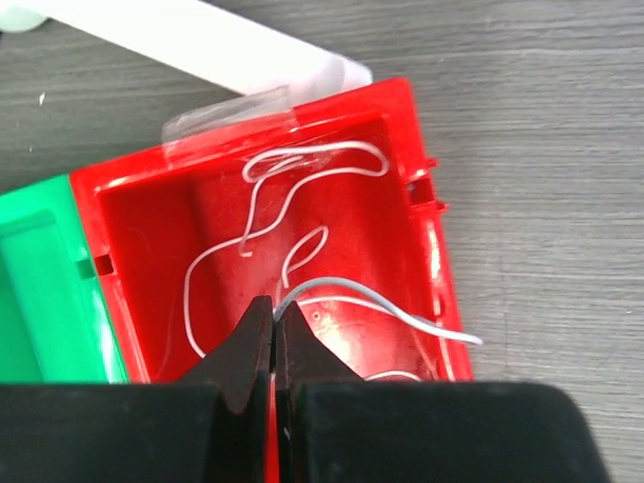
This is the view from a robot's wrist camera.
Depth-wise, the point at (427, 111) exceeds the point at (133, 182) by 2.4 inches.
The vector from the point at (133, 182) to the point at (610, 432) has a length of 9.6 inches.
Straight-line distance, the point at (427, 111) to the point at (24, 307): 9.5 inches.
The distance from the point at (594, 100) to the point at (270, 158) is 5.6 inches.
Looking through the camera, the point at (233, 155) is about 6.0 inches away.
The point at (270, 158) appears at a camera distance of 8.4 inches.
